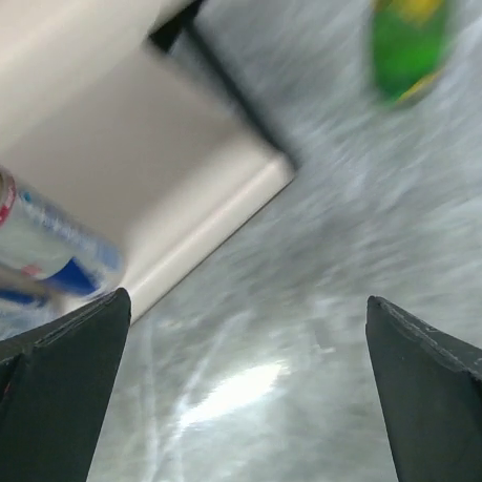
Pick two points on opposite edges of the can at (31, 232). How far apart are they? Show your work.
Actual size ~ 4.9 cm
Opposite edges: (12, 268), (49, 201)
Apparent size = sqrt((49 - 12)**2 + (268 - 201)**2) = 77 px
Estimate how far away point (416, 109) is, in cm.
38.7
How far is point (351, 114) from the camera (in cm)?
39.7
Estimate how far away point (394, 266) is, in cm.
33.8
